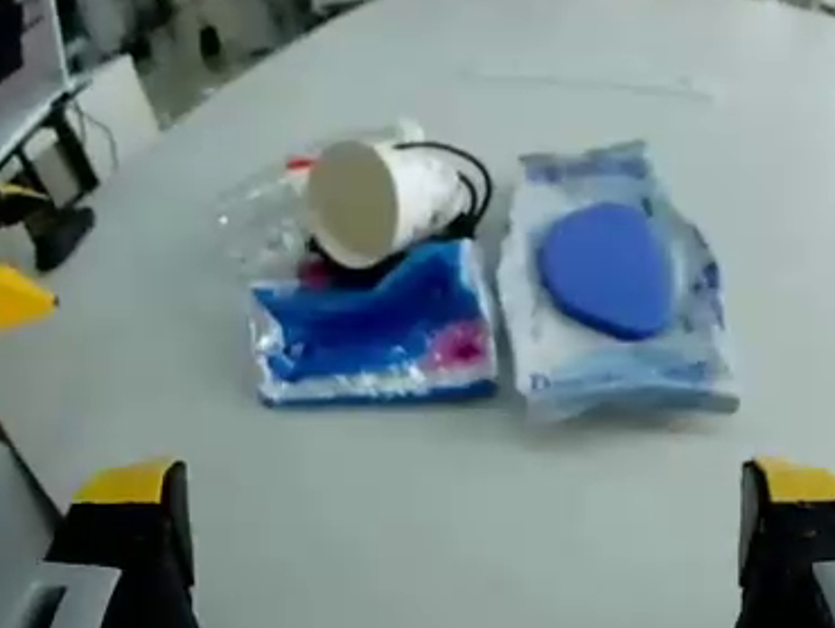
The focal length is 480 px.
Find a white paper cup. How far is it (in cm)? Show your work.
Position in the image: (378, 199)
Edge pixels: (352, 140), (406, 244)
Apparent size = sqrt((406 - 352)**2 + (244 - 140)**2) = 117 px
Real size ~ 6.4 cm
Distance from the camera = focal length * real size / apparent size = 480 * 6.4 / 117 = 26.3 cm
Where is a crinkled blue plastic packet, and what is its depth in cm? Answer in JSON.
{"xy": [574, 369], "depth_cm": 21.7}
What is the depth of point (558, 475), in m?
0.19
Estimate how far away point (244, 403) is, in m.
0.24
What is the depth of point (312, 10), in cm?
287.1
